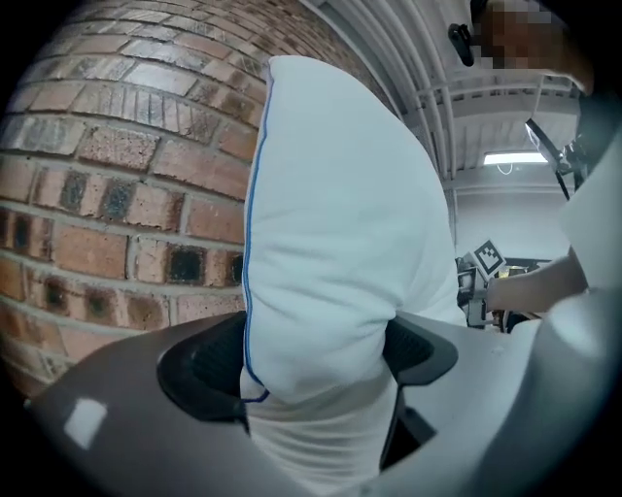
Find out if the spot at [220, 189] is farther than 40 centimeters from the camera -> no
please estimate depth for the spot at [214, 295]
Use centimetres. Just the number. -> 16.3
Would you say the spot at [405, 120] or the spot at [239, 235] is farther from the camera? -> spot at [405, 120]
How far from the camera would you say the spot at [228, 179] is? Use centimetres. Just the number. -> 17.1
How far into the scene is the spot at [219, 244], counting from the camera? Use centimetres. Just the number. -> 16.8
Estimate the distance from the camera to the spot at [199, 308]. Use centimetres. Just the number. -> 15.0
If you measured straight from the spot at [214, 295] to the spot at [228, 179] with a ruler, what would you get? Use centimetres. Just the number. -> 15.5
